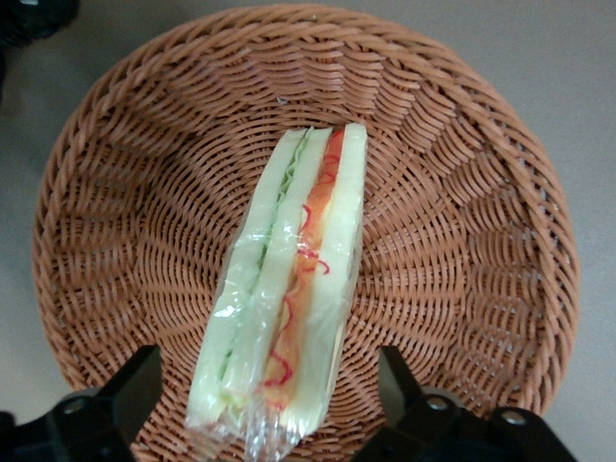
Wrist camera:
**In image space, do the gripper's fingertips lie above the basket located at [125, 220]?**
no

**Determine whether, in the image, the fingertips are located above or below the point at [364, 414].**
above

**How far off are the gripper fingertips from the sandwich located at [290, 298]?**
approx. 3.6 cm

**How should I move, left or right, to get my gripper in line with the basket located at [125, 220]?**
left

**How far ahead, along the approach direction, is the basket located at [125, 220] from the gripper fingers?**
approx. 8.9 cm

